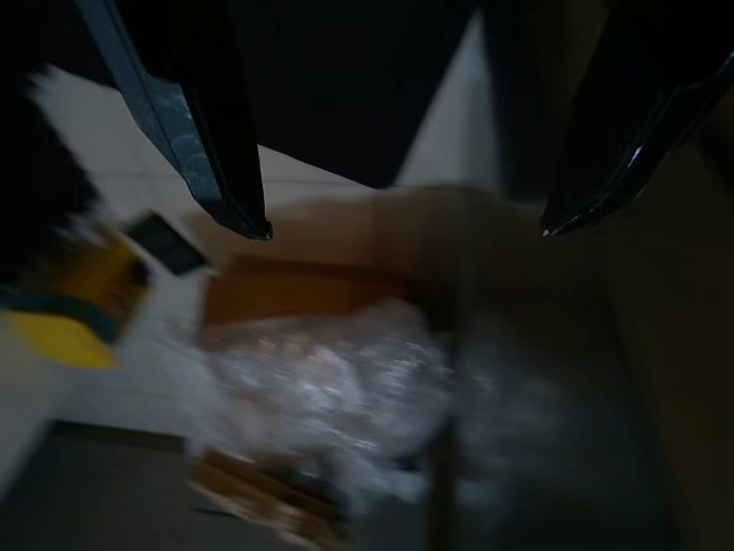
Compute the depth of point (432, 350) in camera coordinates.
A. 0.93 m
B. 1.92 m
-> A
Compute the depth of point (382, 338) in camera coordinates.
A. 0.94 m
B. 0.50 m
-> A
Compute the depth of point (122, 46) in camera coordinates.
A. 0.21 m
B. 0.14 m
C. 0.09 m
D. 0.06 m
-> D
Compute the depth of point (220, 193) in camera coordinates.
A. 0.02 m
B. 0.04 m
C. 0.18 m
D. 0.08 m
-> D
